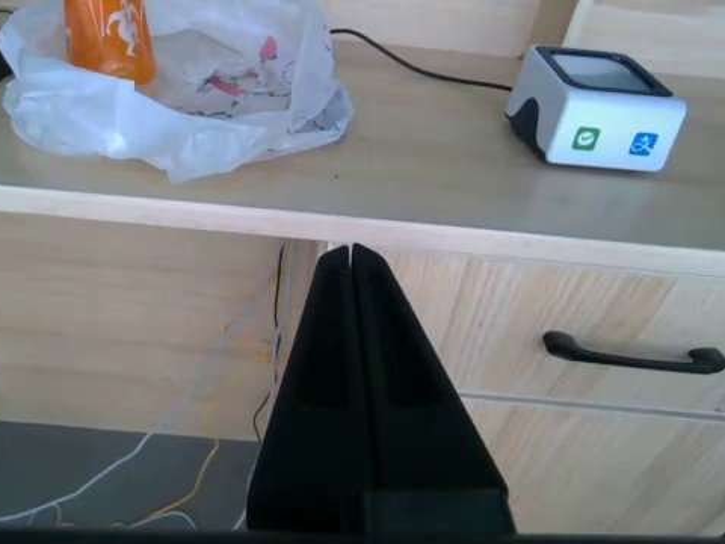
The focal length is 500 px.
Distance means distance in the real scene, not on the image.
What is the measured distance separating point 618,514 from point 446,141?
40.6 centimetres

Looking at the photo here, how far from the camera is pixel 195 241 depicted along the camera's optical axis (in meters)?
0.848

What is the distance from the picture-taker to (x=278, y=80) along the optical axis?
45.6cm

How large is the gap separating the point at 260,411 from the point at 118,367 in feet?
1.066

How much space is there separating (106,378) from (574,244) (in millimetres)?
1038

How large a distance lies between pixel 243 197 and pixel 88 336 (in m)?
0.843

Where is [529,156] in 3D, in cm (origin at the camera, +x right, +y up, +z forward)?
(11.9, 8.4, 38.5)

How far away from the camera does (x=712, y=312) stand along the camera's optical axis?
0.358 meters

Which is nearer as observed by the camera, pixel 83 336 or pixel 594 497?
pixel 594 497

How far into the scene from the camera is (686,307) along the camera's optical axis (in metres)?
0.355

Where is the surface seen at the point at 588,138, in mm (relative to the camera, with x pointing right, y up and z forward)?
(156, 94, 376)

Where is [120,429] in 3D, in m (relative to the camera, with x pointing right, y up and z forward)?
(-0.585, -0.380, 1.133)

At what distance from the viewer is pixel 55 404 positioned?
1.091m

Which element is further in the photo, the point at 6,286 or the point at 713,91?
the point at 6,286

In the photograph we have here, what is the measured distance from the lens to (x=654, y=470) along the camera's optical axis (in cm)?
46.8

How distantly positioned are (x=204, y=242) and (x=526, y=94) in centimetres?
59.7

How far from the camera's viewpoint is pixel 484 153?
38.2 centimetres

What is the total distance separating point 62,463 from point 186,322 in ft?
1.563

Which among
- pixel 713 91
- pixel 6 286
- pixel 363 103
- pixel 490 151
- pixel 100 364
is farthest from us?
pixel 100 364

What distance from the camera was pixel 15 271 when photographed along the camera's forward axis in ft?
2.839

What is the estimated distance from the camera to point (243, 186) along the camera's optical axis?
31.3 centimetres

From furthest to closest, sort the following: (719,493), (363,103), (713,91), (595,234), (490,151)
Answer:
(713,91) > (719,493) > (363,103) > (490,151) > (595,234)

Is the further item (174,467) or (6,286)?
(174,467)
